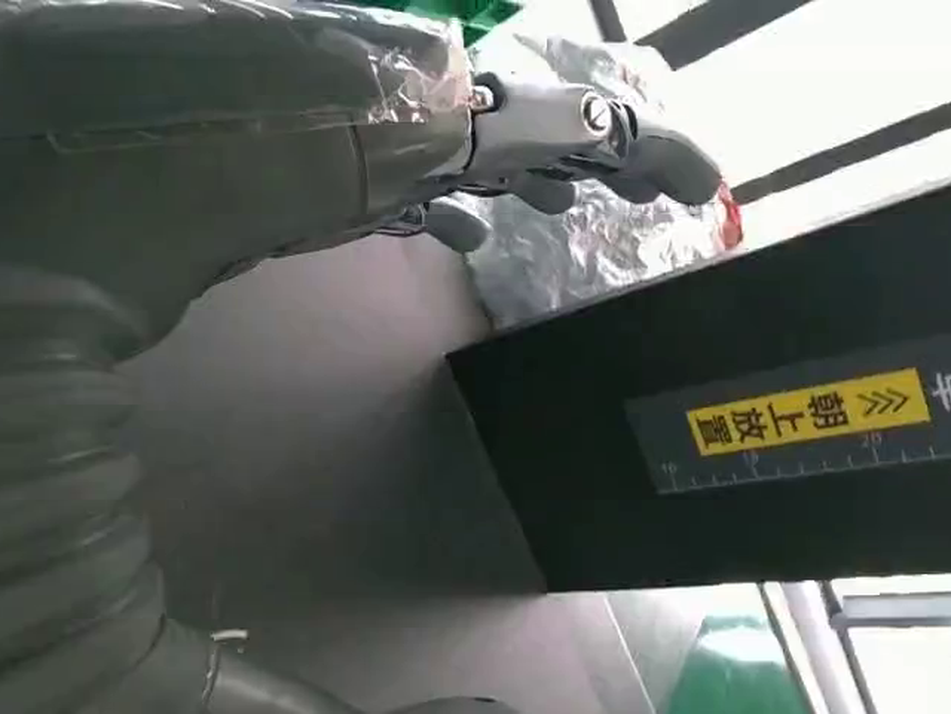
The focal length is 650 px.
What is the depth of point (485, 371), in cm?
31.0
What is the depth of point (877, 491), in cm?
23.5
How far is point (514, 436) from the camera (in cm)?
31.2
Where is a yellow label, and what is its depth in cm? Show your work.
Pixel: (875, 402)
Edge pixels: (694, 437), (923, 394)
Size in pixels = sqrt((923 - 694)^2 + (437 - 394)^2) = 233 px
Actual size ≈ 8.5 cm
Depth = focal length * actual size / size in pixels = 650 * 8.5 / 233 = 23.7 cm
